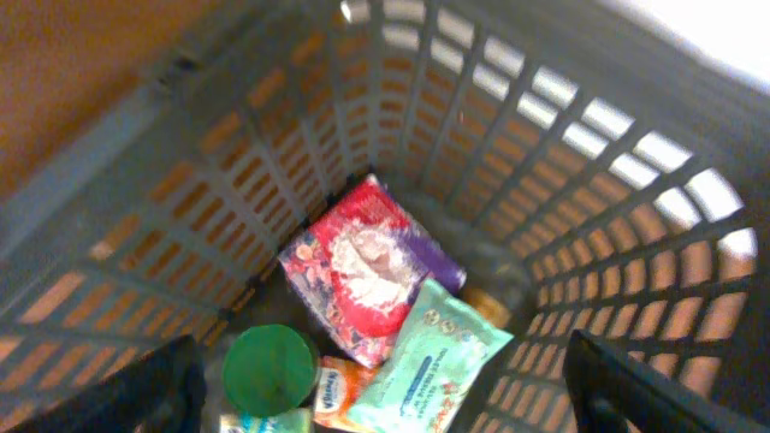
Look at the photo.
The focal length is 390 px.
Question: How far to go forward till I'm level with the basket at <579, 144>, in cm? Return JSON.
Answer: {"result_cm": 18.4}

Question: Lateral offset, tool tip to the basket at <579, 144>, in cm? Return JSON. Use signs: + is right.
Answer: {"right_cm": 12.8}

